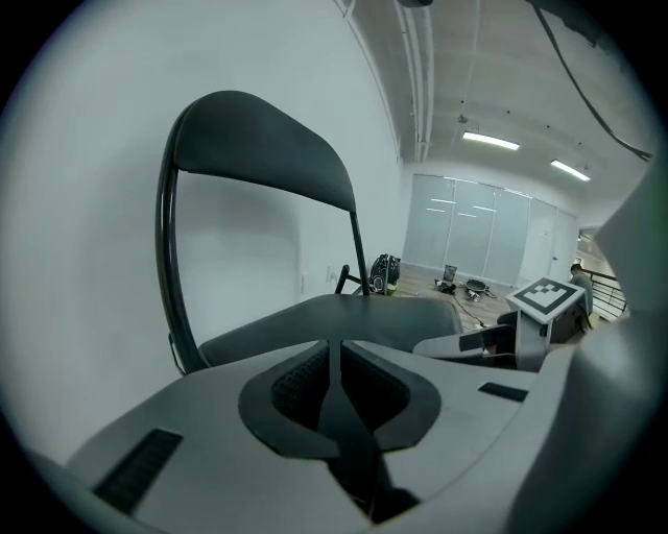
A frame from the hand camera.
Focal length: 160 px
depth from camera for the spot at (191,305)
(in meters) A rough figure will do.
0.28
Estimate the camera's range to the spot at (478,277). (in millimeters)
2868
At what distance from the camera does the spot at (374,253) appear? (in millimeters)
1650
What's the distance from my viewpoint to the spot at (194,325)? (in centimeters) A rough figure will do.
28
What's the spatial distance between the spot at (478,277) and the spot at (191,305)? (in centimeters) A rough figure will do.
448
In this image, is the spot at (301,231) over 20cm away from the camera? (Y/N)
Y
